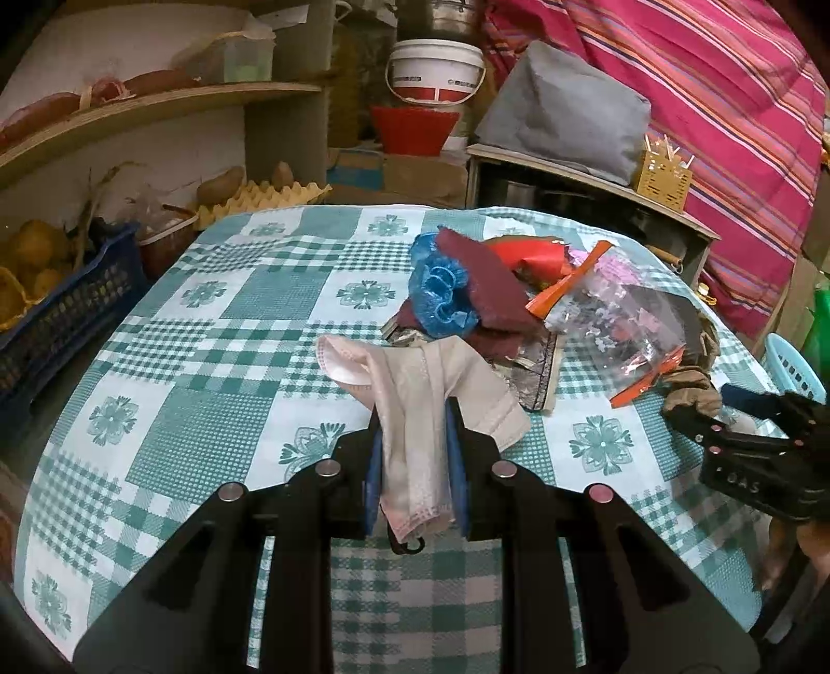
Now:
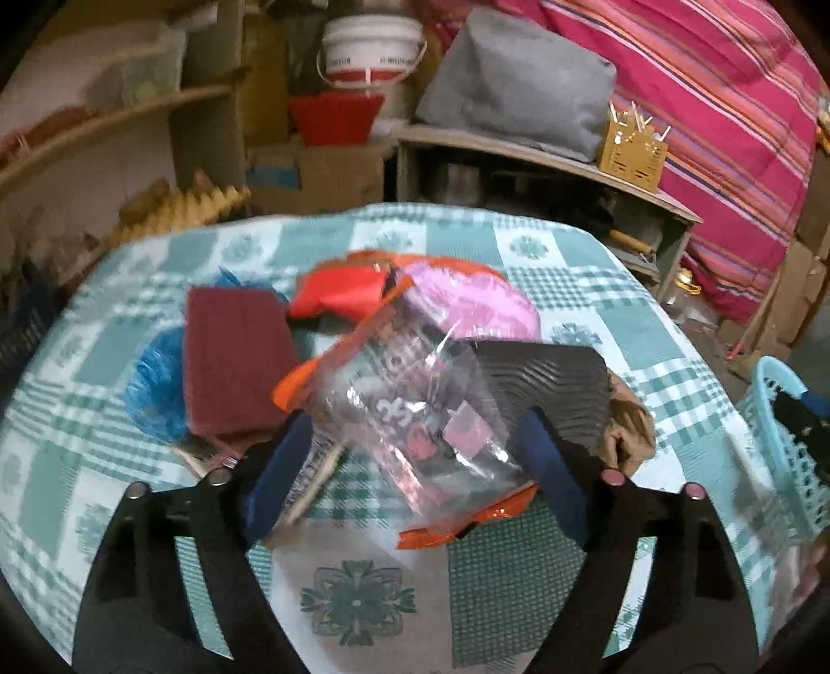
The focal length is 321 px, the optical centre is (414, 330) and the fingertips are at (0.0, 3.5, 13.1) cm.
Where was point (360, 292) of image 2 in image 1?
[549, 257]
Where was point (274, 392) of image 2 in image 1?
[528, 307]
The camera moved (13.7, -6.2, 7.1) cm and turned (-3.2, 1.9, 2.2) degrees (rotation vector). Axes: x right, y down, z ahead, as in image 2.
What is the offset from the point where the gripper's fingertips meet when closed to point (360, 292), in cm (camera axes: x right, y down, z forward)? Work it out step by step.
In image 1: (549, 257)
Lens distortion: too large to triangulate
Depth by eye ~ 18.6 cm
Right of the camera = (x - centre x) * depth / focal length = (360 - 414) * 18.6 / 321 = -3.1 cm
Down from the camera = (y - centre y) * depth / focal length = (292 - 330) * 18.6 / 321 = -2.2 cm
From the fingertips = (right, down, depth) - fingertips = (-3.1, -2.2, 18.6) - (0.0, 3.5, 13.1) = (-3.1, -5.7, 5.5) cm
Is that point where the fingertips would close? no
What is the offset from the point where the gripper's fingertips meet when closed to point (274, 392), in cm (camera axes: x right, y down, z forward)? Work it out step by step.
In image 1: (528, 307)
Lens distortion: small
Without the rotation = (528, 307) rotated by (3.2, -1.9, -2.2) degrees = (515, 285)
Disparity in x = 515 - 274 = 241 px
Pixels from centre = 515 - 414 = 101 px
Depth = (focal length * move right - pixels from centre * move ahead) / disparity = (321 * 13.7 - 101 * 7.1) / 241 = (4397.7 - 717.1) / 241 = 3680.6 / 241 = 15.3 cm
Right of the camera ~ -7.3 cm
Down from the camera ~ 3.2 cm
From the fingertips = (right, down, depth) - fingertips = (-7.3, 3.2, 15.3) - (0.0, 3.5, 13.1) = (-7.3, -0.3, 2.2) cm
Is that point where the fingertips would close? no
